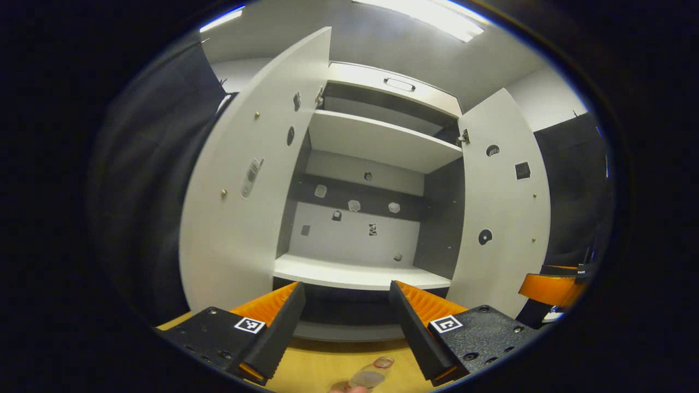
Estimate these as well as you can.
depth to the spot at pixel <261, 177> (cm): 22.1
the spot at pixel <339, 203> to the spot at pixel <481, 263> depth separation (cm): 37.0
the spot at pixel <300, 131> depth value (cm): 34.7
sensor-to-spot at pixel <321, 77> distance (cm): 34.7
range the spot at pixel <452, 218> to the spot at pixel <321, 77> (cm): 61.3
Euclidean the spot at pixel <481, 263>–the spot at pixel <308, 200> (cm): 63.1
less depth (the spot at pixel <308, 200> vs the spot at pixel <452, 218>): spot at pixel <452, 218>
